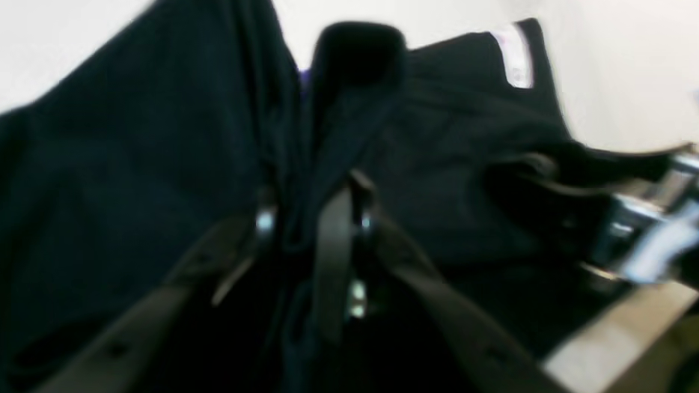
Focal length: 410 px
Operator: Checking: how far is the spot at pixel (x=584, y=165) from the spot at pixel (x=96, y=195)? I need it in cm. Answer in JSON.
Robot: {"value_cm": 26.3}
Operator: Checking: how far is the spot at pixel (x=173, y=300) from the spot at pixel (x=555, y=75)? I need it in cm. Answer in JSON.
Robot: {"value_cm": 36.1}
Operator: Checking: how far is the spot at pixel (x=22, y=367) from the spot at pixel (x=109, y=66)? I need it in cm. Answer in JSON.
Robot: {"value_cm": 12.8}
